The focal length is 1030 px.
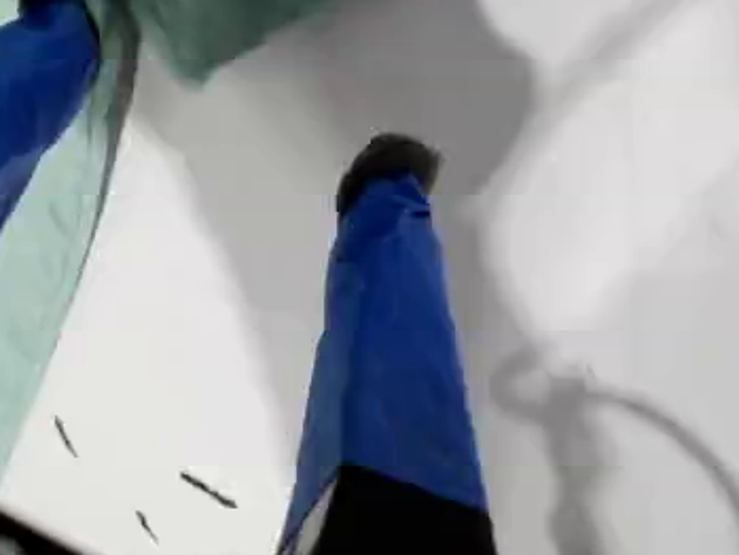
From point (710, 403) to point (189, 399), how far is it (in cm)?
14.0

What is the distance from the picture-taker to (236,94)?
0.825 feet

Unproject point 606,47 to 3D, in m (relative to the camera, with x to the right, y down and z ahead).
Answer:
(0.050, -0.048, 0.218)

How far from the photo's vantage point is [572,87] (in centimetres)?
22.4

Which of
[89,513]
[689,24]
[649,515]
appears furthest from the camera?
[89,513]

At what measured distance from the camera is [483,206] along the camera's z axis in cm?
24.3

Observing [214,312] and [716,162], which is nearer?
[716,162]

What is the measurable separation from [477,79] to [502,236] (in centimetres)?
3.8

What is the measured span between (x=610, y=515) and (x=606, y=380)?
4.0 cm

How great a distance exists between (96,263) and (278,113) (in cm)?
7.4

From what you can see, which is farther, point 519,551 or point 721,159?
point 519,551

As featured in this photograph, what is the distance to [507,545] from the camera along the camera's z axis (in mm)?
282

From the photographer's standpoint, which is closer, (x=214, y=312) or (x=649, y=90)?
(x=649, y=90)

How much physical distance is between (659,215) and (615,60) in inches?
1.42

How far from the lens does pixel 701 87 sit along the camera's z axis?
8.49 inches

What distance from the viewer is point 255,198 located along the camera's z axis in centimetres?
26.2

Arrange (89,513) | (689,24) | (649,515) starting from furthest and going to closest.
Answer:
(89,513) > (649,515) > (689,24)

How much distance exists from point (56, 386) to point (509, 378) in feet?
0.452

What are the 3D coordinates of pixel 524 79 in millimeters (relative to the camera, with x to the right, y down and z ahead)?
(34, -43, 227)

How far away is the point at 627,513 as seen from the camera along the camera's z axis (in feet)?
0.874

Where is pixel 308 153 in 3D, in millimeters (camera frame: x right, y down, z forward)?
(-15, -30, 252)

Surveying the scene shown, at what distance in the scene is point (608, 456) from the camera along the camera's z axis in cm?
26.1

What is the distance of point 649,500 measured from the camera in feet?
0.863
